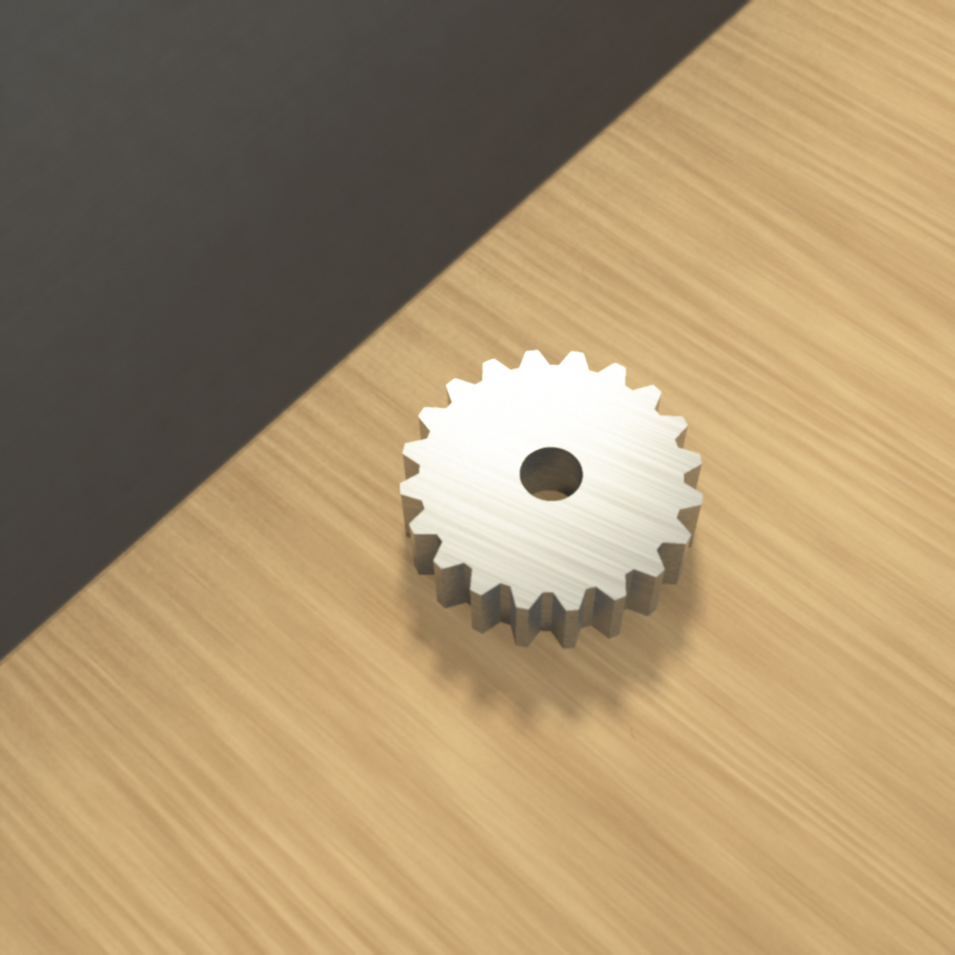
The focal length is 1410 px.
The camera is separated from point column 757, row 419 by 28.1 cm.
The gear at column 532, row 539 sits 24.9 cm from the camera.
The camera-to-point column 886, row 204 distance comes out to 30.9 cm.
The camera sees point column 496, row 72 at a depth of 58.0 cm.
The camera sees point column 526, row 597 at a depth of 24.3 cm.
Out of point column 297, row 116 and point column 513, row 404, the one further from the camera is point column 297, row 116.
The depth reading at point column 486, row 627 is 25.7 cm.
